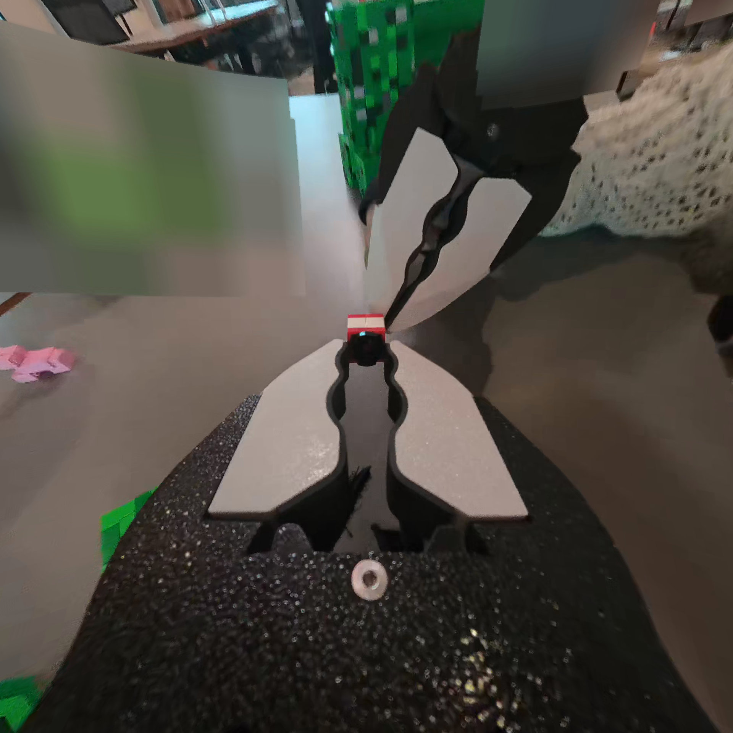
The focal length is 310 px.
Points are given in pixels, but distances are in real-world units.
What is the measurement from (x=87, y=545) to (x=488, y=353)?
0.255 m

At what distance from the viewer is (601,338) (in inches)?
7.90

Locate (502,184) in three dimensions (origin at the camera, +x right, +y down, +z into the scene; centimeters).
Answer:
(6.3, -8.5, 14.4)

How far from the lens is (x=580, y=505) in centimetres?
6.5

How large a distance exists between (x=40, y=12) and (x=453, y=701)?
4986 millimetres

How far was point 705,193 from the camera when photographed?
0.211 meters

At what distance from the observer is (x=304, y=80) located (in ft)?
11.859

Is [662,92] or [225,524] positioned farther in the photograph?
[662,92]

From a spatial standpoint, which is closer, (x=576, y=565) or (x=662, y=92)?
(x=576, y=565)

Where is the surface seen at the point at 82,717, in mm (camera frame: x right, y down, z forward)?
(-34, 42, 37)

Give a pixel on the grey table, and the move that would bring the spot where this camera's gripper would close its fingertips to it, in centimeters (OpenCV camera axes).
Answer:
[555, 357], offset (12.0, 0.3, 5.3)

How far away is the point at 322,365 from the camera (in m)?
0.108

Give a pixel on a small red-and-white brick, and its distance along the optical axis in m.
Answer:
(365, 326), 0.131 m

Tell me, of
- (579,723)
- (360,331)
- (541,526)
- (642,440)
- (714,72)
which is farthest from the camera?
(714,72)

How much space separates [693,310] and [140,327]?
0.418 m

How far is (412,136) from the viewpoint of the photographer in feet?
0.461

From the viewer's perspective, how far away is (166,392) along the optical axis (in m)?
0.220

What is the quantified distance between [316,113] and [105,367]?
605 mm

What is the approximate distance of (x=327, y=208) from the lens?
0.354m
